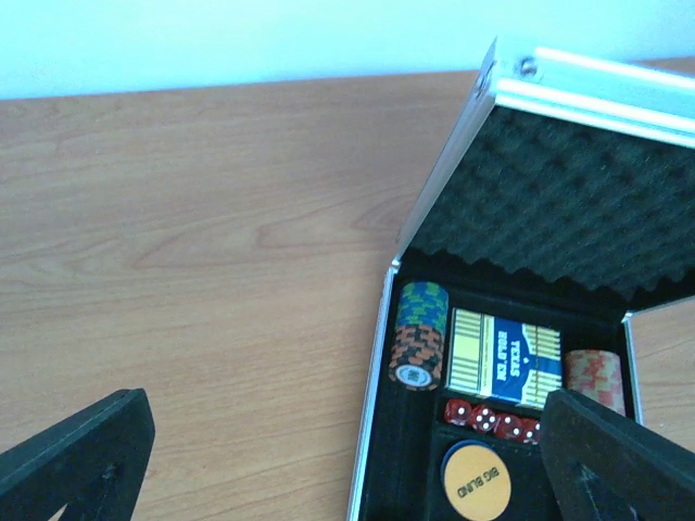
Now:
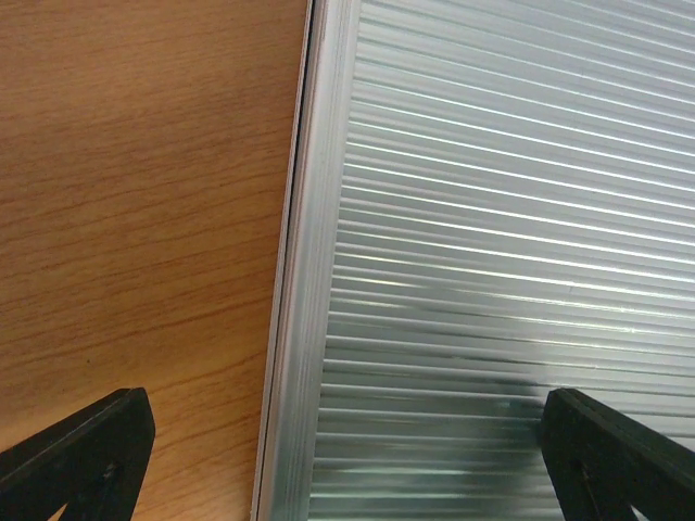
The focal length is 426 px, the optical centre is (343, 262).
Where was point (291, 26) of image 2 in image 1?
[374, 299]
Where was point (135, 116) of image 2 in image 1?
[308, 336]
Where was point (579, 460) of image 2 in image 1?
on the gripper
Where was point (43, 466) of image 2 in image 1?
on the gripper
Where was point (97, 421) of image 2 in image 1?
on the gripper
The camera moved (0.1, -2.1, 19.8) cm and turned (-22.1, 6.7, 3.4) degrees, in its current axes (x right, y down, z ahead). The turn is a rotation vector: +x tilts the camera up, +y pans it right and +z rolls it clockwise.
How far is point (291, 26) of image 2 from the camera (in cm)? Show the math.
In image 1: (374, 299)
Lens distortion: small
With the camera's turn undone = (374, 299) rotated by (22.1, -6.7, -3.4) degrees = (321, 130)
Parallax in y = 130 - 26 = 104 px
Pixels from centre = 130 - 262 = -132 px
Depth = (focal length * move down - pixels from centre * move ahead) / parallax = (426 * (-2.1) - (-132) * 19.8) / 104 = (-894.6 - (-2613.6)) / 104 = 1719 / 104 = 16.5 cm
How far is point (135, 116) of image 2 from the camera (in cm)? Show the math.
In image 1: (308, 336)
Lens distortion: small
With the camera's turn undone = (308, 336) rotated by (22.1, -6.7, -3.4) degrees = (256, 173)
Parallax in x = 256 - 135 = 121 px
Pixels from centre = 256 - 343 = -87 px
Depth = (focal length * move right - pixels from centre * move ahead) / parallax = (426 * 0.1 - (-87) * 19.8) / 121 = (42.6 - (-1722.6)) / 121 = 1765.2 / 121 = 14.6 cm
